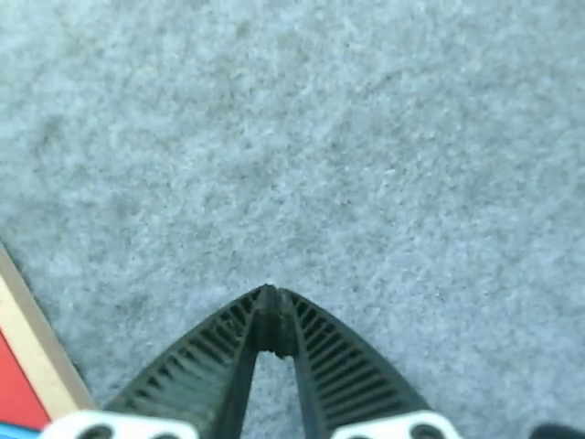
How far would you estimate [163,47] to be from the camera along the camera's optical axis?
152mm

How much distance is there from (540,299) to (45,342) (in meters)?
0.160

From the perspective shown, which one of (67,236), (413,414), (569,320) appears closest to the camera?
(413,414)

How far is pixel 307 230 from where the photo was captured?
13.7 centimetres

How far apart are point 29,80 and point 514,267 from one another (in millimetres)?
185

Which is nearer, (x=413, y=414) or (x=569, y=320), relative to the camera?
(x=413, y=414)

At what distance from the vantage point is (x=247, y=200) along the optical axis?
0.141 meters

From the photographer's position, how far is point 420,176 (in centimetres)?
13.4

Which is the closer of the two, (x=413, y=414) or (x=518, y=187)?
(x=413, y=414)

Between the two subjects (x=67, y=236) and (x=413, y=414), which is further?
(x=67, y=236)

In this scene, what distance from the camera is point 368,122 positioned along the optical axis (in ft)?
0.453

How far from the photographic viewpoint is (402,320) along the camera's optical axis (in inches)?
5.10

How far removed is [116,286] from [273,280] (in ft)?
0.181

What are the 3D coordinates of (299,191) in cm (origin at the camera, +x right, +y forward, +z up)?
(-0.1, 13.9, 1.0)

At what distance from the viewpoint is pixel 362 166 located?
0.137 metres

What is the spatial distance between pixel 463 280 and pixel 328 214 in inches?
1.86

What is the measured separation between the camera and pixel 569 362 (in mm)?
122

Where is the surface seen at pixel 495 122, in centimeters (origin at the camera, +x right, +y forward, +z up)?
(6.2, 13.3, 3.2)

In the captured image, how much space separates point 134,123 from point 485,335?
0.138m

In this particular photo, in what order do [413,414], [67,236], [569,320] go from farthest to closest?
[67,236], [569,320], [413,414]

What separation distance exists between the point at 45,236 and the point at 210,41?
0.092 metres

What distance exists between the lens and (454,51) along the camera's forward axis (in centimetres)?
13.7

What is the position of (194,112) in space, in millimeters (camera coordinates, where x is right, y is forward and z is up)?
(-39, 147, 38)
